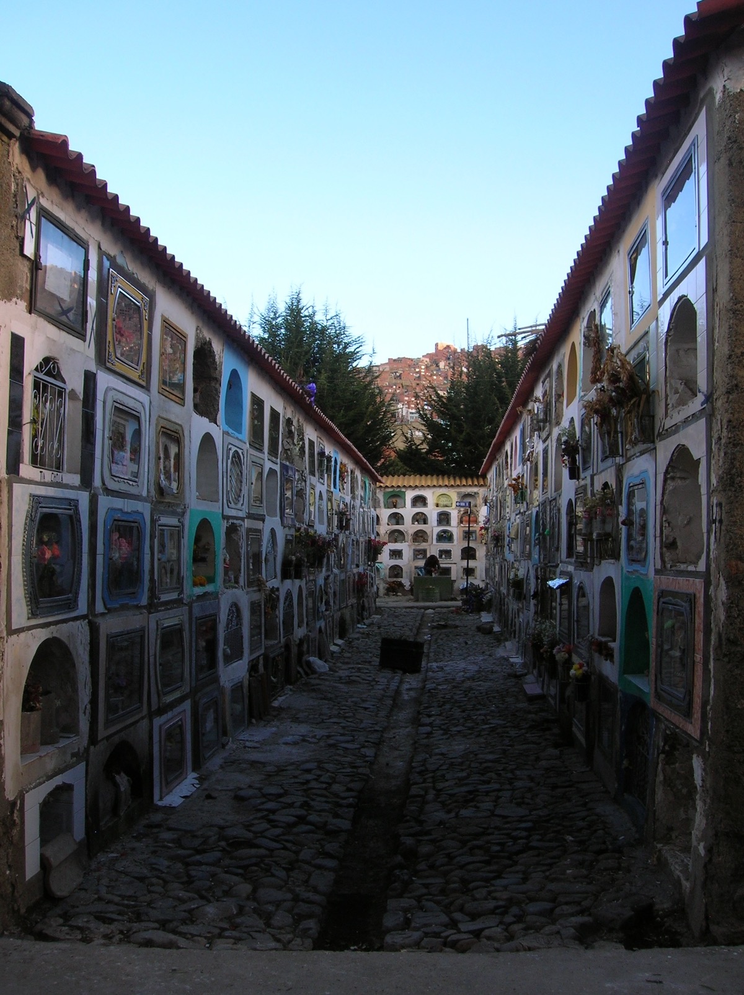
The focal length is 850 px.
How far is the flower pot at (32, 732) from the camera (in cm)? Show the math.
Opposite edges: (31, 711), (30, 753)
True span ~ 26.8 cm
Span in pixels = sqrt((31 - 30)**2 + (753 - 711)**2) = 42 px
Distance from the camera = focal length * true span / span in pixels = 850 * 26.8 / 42 = 542.4 cm
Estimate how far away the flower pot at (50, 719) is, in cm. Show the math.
Opposite edges: (50, 692), (50, 744)
True span ~ 35.6 cm
Span in pixels = 744 - 692 = 52 px
Distance from the camera = focal length * true span / span in pixels = 850 * 35.6 / 52 = 581.9 cm
